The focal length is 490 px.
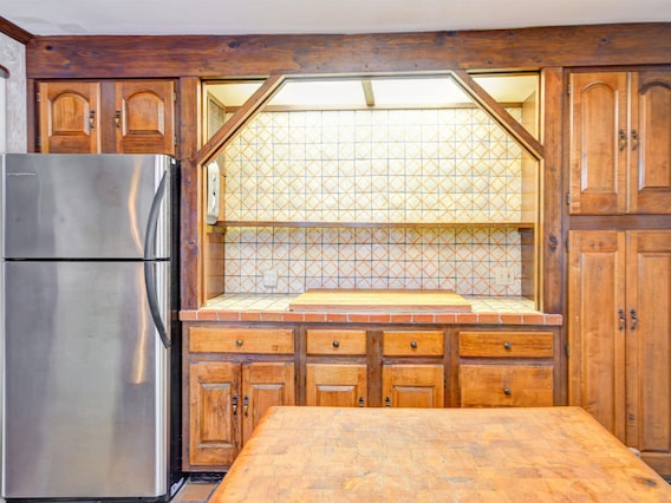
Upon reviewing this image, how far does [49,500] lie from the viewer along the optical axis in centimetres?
236

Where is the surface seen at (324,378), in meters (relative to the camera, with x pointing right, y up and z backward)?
(-0.06, -0.66, -2.56)

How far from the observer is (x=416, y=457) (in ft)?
4.06

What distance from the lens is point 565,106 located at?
256 cm

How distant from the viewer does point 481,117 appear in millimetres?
3215

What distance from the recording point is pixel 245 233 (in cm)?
333

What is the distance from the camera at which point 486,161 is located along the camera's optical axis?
10.6ft

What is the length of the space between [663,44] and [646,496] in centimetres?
234

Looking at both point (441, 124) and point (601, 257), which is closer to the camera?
point (601, 257)

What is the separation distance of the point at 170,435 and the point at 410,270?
1749mm

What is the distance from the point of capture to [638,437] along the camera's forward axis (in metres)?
2.50

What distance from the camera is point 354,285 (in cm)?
328

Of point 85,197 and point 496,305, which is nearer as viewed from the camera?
point 85,197

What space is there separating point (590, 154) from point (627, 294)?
74 centimetres

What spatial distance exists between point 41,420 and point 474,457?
2.10 meters

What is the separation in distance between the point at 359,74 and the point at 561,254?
1407 mm

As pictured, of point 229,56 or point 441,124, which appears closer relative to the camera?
point 229,56

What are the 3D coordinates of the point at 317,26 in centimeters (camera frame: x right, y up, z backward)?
(-9, 114, -249)

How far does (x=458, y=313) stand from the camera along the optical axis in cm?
253

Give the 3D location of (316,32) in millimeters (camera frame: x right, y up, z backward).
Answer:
(-102, 1145, -2563)

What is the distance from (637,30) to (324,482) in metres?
2.64
